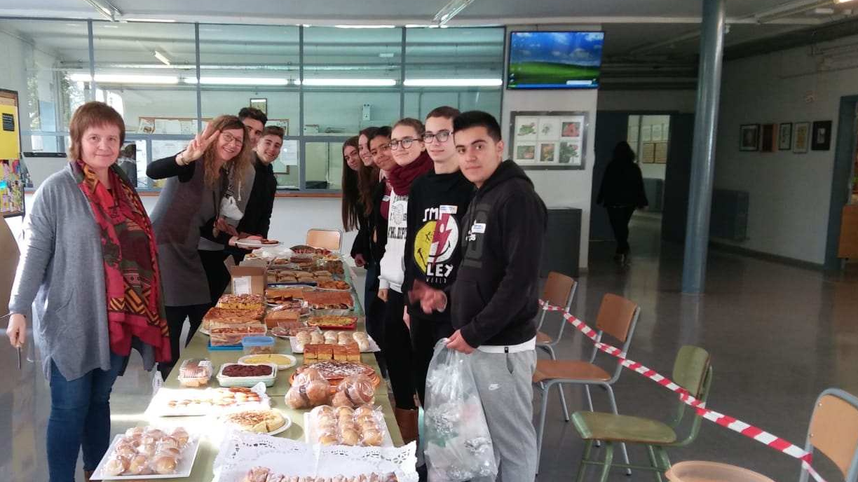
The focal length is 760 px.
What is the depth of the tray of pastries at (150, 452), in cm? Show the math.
Opposite edges: (90, 478), (199, 434)
Physical size ≈ 29.0 cm
Apparent size = √((199 - 90)² + (478 - 434)²) = 118 px
Depth = focal length × physical size / apparent size = 760 × 29.0 / 118 = 186.8 cm
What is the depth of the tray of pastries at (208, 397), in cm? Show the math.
Opposite edges: (150, 403), (269, 397)
Physical size ≈ 36.4 cm
Apparent size = √((269 - 150)² + (403 - 397)²) = 119 px
Depth = focal length × physical size / apparent size = 760 × 36.4 / 119 = 232.5 cm
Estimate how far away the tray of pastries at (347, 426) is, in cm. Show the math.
Opposite edges: (304, 425), (386, 427)
Physical size ≈ 22.2 cm
Apparent size = √((386 - 304)² + (427 - 425)²) = 82 px
Depth = focal length × physical size / apparent size = 760 × 22.2 / 82 = 205.8 cm
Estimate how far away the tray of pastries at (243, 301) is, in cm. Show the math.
Opposite edges: (218, 302), (265, 302)
Physical size ≈ 22.2 cm
Apparent size = 265 - 218 = 47 px
Depth = focal length × physical size / apparent size = 760 × 22.2 / 47 = 359.0 cm
